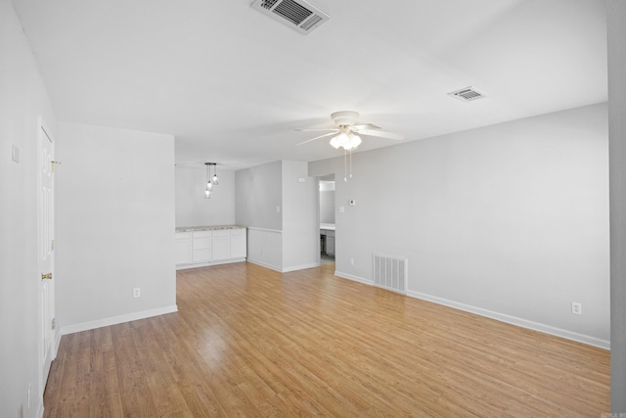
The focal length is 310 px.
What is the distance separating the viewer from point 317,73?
234 centimetres

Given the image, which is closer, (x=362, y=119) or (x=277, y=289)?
(x=362, y=119)

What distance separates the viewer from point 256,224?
7.68 metres

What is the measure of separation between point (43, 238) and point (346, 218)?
14.8 ft

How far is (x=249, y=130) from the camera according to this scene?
13.3 ft

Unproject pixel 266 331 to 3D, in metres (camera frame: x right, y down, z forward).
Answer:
(-0.54, 1.42, 3.58)

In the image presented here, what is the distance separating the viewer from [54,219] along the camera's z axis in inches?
129

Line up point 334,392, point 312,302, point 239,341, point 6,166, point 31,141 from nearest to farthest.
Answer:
point 6,166 < point 31,141 < point 334,392 < point 239,341 < point 312,302

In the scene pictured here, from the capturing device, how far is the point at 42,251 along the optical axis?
8.05ft

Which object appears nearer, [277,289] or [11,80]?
[11,80]

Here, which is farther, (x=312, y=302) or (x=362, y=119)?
(x=312, y=302)

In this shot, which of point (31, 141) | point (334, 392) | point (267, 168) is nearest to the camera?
point (31, 141)

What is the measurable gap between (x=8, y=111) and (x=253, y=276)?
522 cm

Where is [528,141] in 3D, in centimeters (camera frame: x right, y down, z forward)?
(250, -78, 357)

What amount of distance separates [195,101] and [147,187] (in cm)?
172

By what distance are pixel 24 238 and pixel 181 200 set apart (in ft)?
21.4

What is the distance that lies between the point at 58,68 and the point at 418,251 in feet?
15.1

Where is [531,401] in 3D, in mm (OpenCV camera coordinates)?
(1594, 1405, 2252)

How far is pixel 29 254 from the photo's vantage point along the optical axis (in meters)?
1.89

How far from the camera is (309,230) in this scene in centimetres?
707

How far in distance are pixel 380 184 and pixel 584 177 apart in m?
2.68

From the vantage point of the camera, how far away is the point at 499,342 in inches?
127

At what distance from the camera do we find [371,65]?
87.0 inches
